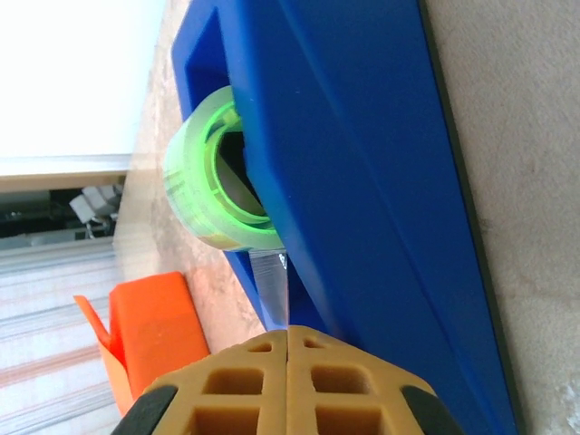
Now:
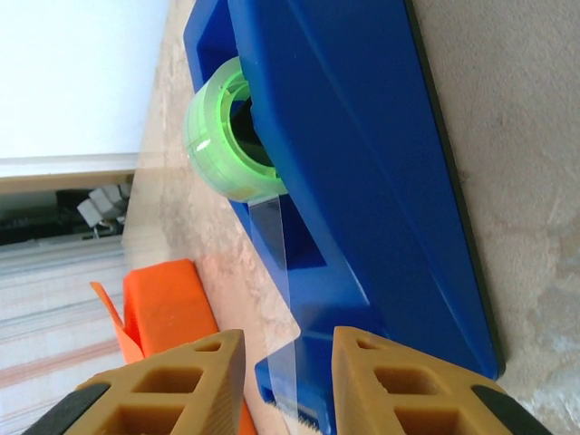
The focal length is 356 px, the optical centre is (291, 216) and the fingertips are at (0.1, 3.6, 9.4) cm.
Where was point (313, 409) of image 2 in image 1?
out of view
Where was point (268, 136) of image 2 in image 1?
[263, 183]
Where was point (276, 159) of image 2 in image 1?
[271, 209]
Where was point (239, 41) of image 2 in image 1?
[232, 69]
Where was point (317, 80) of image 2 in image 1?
[323, 118]
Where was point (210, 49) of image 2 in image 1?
[201, 69]
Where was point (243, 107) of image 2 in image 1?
[235, 140]
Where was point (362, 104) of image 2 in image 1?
[374, 145]
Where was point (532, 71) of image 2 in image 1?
[574, 115]
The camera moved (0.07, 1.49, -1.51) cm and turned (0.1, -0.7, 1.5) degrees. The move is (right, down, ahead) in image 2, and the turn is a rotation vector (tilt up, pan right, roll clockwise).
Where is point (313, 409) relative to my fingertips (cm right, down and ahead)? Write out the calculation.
Same point in image 1: out of view, so can't triangulate
Depth by eye ≈ 9.4 cm
Right of the camera = (x − centre x) × depth / focal length = (313 − 291) × 9.4 / 356 = 0.6 cm
Down from the camera = (y − centre y) × depth / focal length = (409 − 216) × 9.4 / 356 = 5.1 cm
Offset = (right, down, depth) − fingertips = (0.6, 5.1, 9.4) − (0.1, 3.6, 9.4) = (0.5, 1.5, 0.0) cm
Between the fingers? maybe
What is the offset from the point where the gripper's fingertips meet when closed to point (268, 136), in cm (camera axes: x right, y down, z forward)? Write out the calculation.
Same point in image 1: (263, 183)
Lens distortion: small
With the camera's turn undone = (263, 183) rotated by (-0.1, 0.7, -1.5) degrees = (267, 184)
Disparity in y = 184 − 136 = 48 px
Pixels from centre = 184 − 216 = -32 px
Depth = (focal length × move down − pixels from centre × move ahead) / disparity = (356 × 1.49 − (-32) × (-1.51)) / 48 = (530.44 − 48.32) / 48 = 482.12 / 48 = 10.0 cm
Right of the camera = (x − centre x) × depth / focal length = (268 − 291) × 10.0 / 356 = -0.6 cm
Down from the camera = (y − centre y) × depth / focal length = (136 − 216) × 10.0 / 356 = -2.2 cm
Offset = (right, down, depth) − fingertips = (-0.6, -2.2, 10.0) − (0.1, 3.6, 9.4) = (-0.7, -5.8, 0.6) cm
Between the fingers? no
